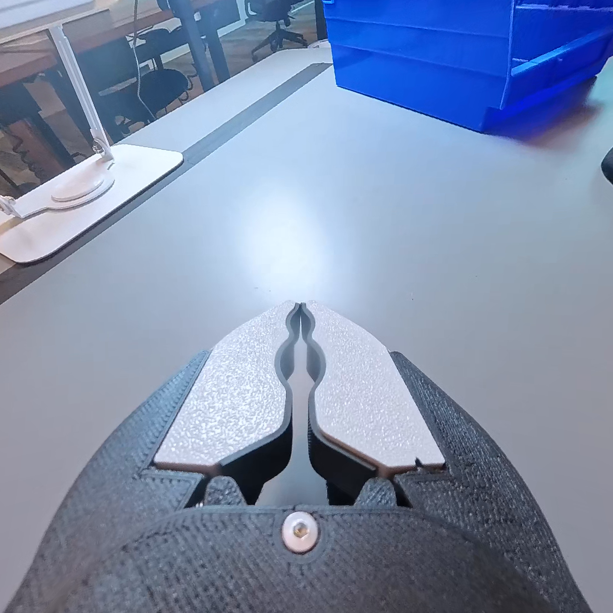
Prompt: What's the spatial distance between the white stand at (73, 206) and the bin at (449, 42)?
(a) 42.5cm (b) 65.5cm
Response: (a)

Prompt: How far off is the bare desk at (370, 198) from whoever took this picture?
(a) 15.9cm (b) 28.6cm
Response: (b)

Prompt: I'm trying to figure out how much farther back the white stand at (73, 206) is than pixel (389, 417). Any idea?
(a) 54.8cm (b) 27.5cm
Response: (b)

